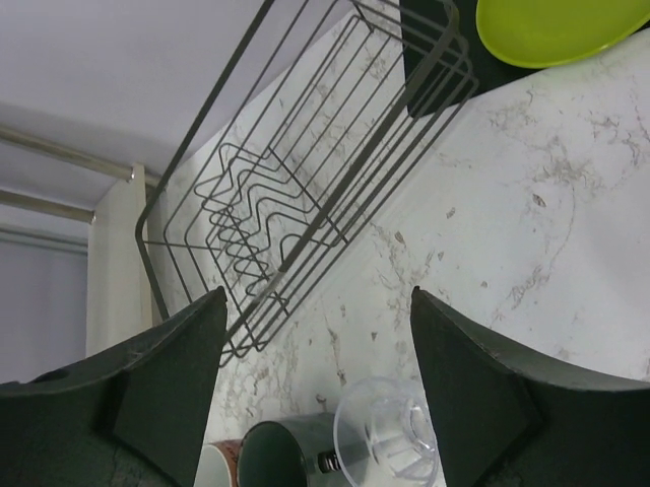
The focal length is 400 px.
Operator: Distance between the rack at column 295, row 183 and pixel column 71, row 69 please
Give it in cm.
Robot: I get 33.0cm.
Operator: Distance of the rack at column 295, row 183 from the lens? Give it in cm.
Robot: Estimated at 51.3cm.
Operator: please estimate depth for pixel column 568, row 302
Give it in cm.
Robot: The depth is 29.2cm.
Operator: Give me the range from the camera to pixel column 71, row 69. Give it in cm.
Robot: 51.5cm or so.
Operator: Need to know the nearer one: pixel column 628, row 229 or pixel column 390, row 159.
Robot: Pixel column 628, row 229 is nearer.
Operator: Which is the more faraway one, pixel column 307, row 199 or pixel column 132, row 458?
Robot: pixel column 307, row 199
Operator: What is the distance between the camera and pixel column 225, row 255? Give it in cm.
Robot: Roughly 57.7cm.
